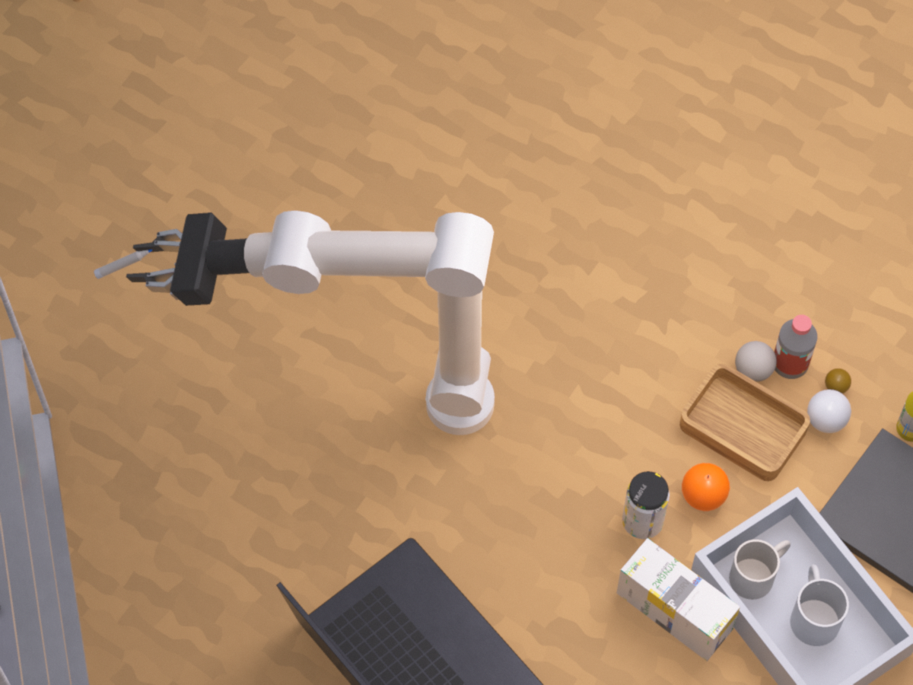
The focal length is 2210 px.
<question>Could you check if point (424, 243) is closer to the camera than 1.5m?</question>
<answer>no</answer>
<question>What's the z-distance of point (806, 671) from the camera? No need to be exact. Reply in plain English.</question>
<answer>About 3.4m from the camera.</answer>
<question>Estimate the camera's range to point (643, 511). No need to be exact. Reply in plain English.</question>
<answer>3.4m or so.</answer>
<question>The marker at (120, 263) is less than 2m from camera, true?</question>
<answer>no</answer>
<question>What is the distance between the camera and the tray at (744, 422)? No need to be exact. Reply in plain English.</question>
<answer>Roughly 3.6m.</answer>
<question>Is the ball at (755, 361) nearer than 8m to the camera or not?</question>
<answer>yes</answer>
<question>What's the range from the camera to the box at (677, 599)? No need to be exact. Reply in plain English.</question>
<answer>3.3m.</answer>
